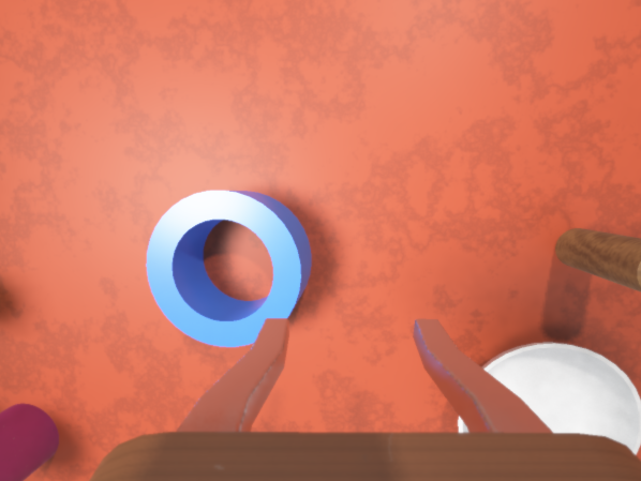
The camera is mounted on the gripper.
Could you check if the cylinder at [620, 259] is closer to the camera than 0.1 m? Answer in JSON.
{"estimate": false}

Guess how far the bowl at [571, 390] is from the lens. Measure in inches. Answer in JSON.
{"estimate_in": 10.5}

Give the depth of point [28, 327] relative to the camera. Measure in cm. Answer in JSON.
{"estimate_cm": 32.9}

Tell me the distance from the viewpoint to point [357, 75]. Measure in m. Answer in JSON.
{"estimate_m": 0.259}

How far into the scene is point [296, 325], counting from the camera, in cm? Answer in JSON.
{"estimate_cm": 29.4}

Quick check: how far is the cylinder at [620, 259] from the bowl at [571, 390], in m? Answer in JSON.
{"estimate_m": 0.138}

